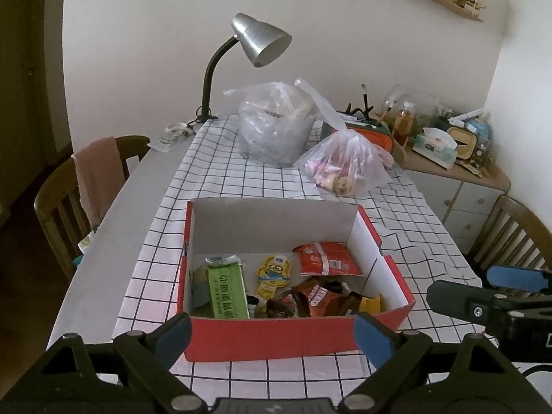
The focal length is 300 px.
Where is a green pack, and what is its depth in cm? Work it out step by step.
Position in the image: (226, 294)
Opposite edges: (209, 291), (244, 285)
Apparent span = sqrt((244 - 209)**2 + (291 - 285)**2) = 36 px
Physical span ~ 4.4 cm
Depth = focal length * physical span / apparent span = 300 * 4.4 / 36 = 36.7 cm
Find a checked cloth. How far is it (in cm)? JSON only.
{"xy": [277, 172], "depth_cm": 74.4}
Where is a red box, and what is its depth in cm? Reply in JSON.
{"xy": [277, 338], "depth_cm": 31.5}
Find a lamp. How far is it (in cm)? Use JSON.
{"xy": [261, 43], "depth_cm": 63.0}
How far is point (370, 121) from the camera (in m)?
0.76
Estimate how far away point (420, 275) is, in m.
0.52
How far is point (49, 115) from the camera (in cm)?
180.9
